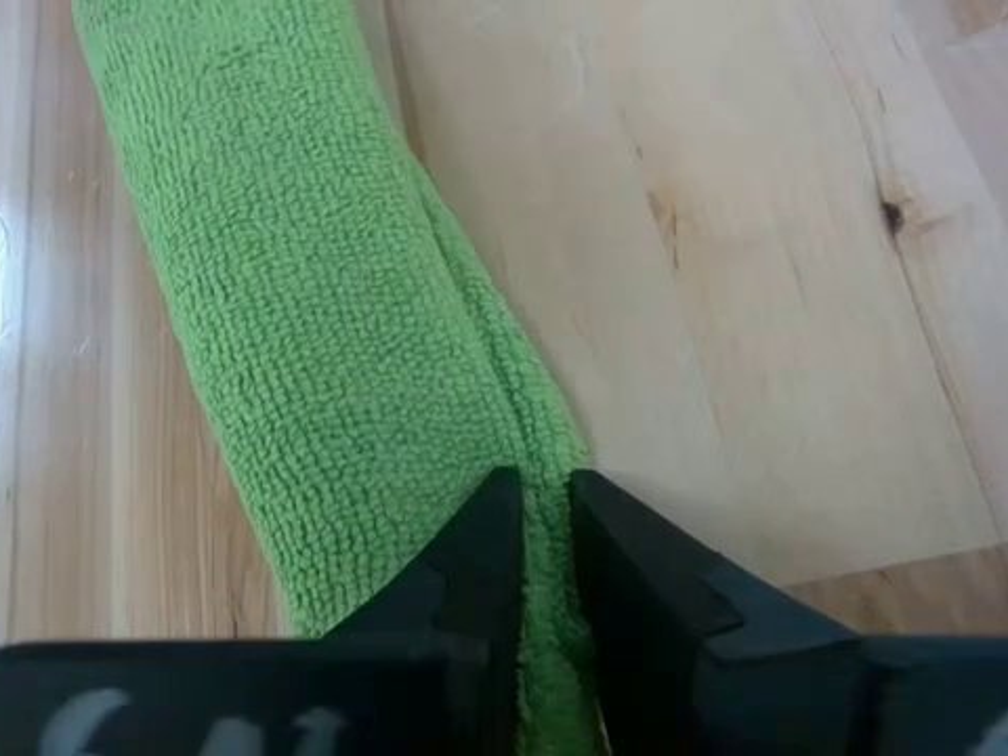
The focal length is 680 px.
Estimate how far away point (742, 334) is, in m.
0.097
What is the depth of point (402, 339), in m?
0.101
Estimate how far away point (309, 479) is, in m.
0.098
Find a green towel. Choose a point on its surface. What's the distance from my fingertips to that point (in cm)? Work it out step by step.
Where the fingertips would meet: at (543, 504), depth ≈ 11.0 cm
Green towel: at (374, 385), depth ≈ 10.0 cm
Ahead = object depth - fingertip depth = 10.0 - 11.0 = -1.0 cm
Right of the fingertips ≈ -2.6 cm
Down from the fingertips ≈ -1.9 cm
Distance = √(ahead² + right² + down²) = √((-1.0)² + (-2.6)² + (-1.9)²) = 3.4 cm
